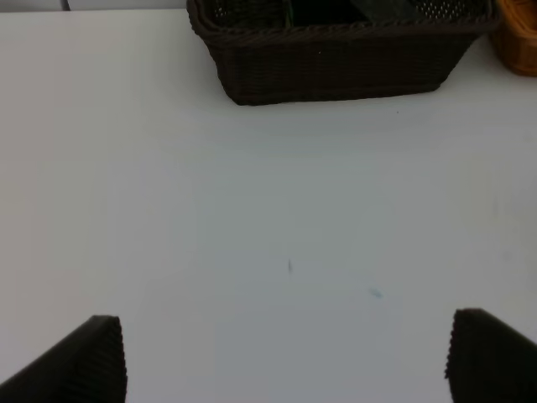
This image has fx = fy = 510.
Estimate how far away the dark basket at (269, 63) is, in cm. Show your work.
Actual size: about 24.9 cm
Opposite edges: (210, 52), (464, 52)
Size in the image = 464 - 210 = 254 px
Depth = focal length * actual size / size in the image = 510 * 24.9 / 254 = 50.0 cm
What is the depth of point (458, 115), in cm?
55.1
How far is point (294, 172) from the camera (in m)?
0.492
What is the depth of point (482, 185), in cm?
49.7
